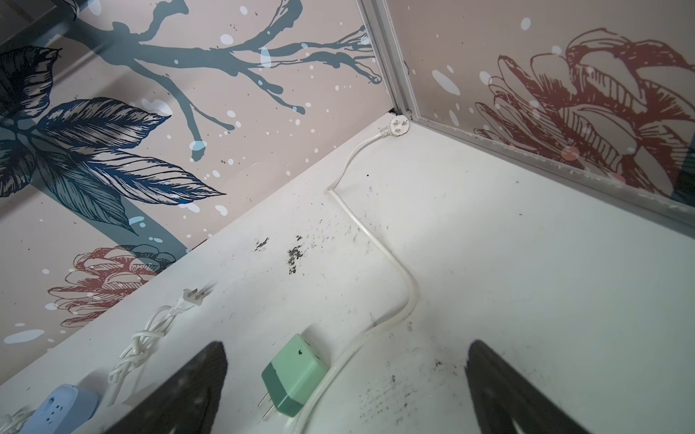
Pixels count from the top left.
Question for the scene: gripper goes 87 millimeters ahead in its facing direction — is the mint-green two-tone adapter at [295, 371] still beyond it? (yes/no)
no
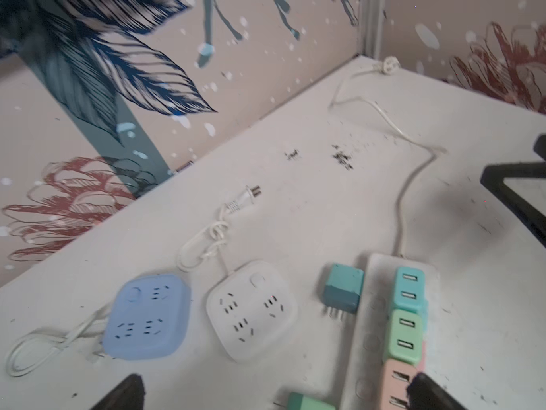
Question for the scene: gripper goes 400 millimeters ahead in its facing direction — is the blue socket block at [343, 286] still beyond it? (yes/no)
no
